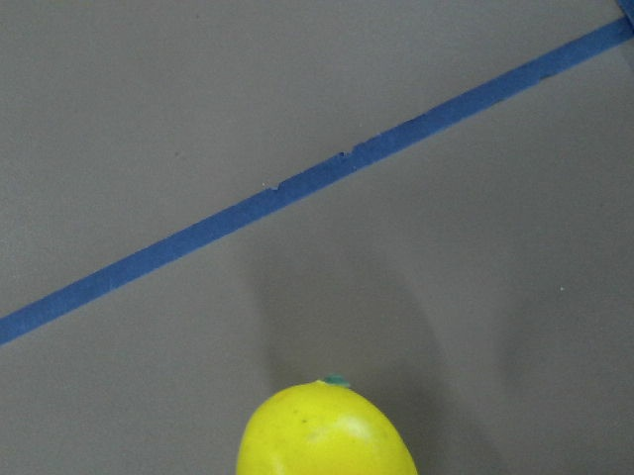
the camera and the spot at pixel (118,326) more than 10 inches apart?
No
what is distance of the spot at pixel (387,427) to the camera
Around 5.7 inches.
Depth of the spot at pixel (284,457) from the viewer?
Roughly 5.3 inches from the viewpoint.
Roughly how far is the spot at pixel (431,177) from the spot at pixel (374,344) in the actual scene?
Around 2.8 inches.
